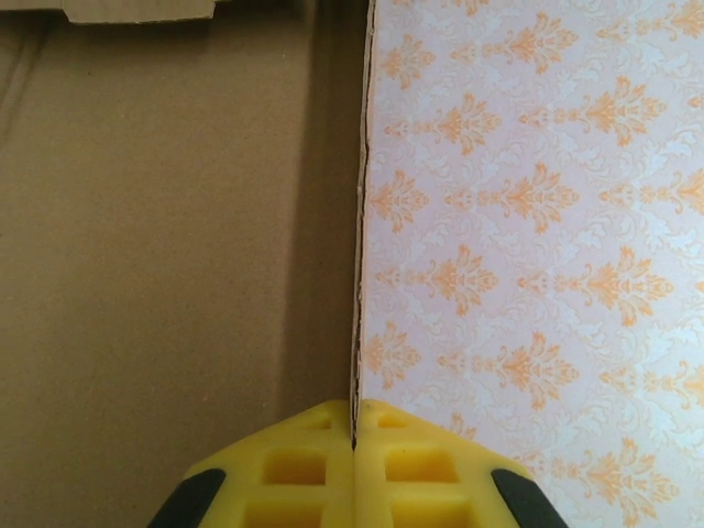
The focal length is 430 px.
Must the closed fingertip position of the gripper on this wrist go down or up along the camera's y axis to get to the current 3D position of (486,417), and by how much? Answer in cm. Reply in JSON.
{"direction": "down", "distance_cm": 9.3}

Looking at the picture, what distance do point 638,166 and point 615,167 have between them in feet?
0.053

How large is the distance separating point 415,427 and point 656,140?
368 mm

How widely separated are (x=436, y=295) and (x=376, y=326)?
0.061m

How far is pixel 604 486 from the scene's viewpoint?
31.4cm

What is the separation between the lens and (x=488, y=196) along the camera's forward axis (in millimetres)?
376

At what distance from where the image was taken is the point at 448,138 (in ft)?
1.305

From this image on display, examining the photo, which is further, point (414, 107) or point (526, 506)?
point (414, 107)

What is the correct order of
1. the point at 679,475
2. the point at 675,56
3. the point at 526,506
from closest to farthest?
the point at 526,506
the point at 679,475
the point at 675,56

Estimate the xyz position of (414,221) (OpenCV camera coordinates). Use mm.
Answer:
(53, -36, 397)

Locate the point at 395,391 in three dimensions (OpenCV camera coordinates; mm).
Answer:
(34, 115, 378)

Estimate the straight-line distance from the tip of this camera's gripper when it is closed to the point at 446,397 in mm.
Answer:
291

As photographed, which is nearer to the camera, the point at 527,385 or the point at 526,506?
the point at 526,506

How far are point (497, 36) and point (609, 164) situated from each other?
6.22 inches

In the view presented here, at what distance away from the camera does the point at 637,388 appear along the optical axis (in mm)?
316

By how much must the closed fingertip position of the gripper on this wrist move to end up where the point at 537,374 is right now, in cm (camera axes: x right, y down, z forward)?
(14.4, 5.6, 24.8)

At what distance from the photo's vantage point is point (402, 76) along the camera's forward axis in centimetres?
42.4

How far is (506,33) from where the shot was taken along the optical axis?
39.4 cm

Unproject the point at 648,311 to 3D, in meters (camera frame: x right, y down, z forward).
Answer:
(0.220, 0.039, 0.322)

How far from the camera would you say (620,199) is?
340 mm

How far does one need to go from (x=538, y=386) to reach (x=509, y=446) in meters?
0.053

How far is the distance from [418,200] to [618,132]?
172 mm

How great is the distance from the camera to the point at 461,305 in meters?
0.370

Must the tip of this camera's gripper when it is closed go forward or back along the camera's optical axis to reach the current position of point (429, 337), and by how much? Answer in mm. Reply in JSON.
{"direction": "forward", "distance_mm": 282}

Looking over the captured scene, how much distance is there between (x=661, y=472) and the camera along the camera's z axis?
304mm

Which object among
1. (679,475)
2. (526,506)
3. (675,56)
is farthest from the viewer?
(675,56)
